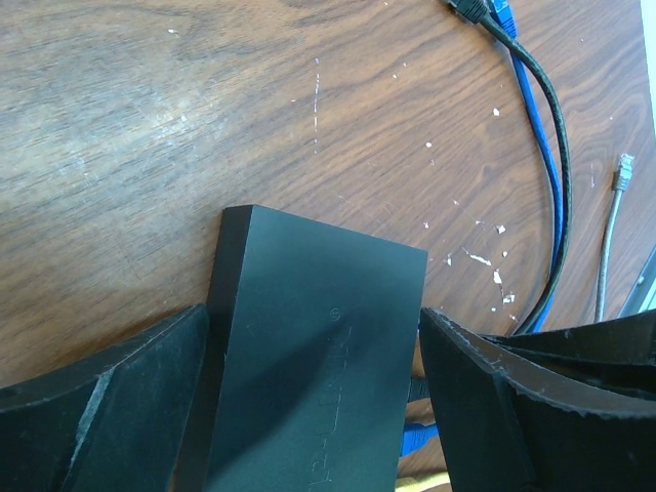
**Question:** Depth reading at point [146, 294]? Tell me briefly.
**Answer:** The depth is 143 millimetres.

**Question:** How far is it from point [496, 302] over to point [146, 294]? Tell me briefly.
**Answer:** approx 238 millimetres

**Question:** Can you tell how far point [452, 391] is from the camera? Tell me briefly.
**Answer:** Estimated at 107 millimetres.

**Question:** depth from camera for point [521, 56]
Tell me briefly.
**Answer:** 281 millimetres from the camera.

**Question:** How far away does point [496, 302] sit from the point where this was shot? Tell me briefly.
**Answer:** Depth: 290 millimetres.

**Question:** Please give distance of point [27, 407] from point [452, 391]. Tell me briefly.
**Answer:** It's about 92 millimetres.

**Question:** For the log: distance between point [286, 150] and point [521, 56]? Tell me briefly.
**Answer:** About 208 millimetres.

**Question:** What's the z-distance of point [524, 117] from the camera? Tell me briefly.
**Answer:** 308 millimetres, roughly.

